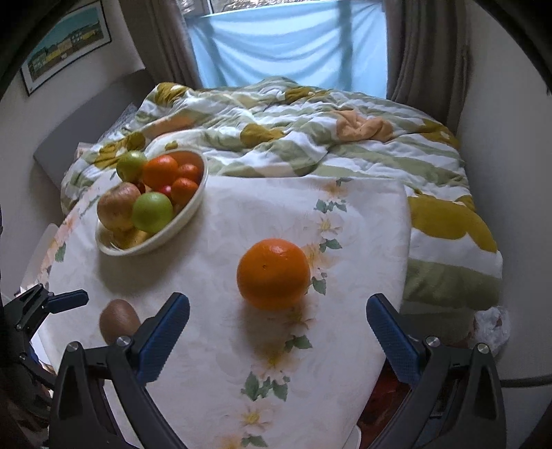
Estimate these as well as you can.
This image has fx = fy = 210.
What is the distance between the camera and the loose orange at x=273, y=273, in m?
It's roughly 0.148 m from the lens.

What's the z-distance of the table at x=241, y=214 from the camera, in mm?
246 mm.

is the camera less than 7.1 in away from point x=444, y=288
no

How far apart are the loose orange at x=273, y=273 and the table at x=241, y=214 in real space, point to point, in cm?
They're about 11.7 cm apart.

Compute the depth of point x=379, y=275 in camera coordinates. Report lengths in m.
Somewhere near 0.172 m.

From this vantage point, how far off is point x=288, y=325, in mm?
It's about 168 mm away.

